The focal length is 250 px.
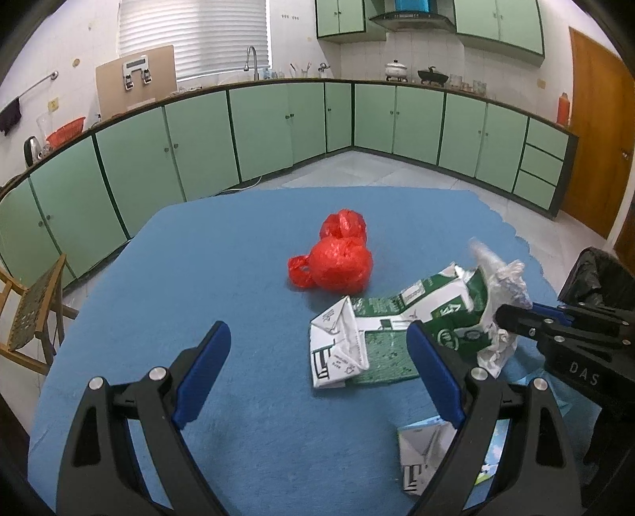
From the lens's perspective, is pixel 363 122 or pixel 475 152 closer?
pixel 475 152

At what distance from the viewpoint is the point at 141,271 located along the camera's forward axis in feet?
0.788

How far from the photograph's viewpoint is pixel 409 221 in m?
0.290

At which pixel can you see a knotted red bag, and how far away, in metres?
[338,258], 0.178 metres

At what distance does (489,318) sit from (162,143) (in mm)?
1572

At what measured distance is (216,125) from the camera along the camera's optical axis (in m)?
1.304

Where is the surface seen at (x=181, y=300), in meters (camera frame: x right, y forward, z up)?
(-0.129, 0.204, -0.040)

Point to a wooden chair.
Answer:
[35, 313]

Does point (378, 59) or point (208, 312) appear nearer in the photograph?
point (208, 312)

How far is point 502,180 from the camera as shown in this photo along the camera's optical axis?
1534mm

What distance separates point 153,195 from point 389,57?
2.718 meters

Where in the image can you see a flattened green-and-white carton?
(369,333)

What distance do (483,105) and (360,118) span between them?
4.125 ft

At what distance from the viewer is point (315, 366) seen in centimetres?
14.1

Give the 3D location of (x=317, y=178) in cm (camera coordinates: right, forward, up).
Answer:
(-0.4, 180.1, 61.0)

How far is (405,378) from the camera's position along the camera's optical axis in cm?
14.0

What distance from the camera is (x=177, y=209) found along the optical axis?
14.26 inches

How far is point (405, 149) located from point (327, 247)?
2295 millimetres

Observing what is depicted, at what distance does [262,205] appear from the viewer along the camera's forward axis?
34.1cm

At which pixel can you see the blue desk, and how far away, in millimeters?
[237,258], 248 millimeters

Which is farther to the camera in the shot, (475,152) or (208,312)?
(475,152)
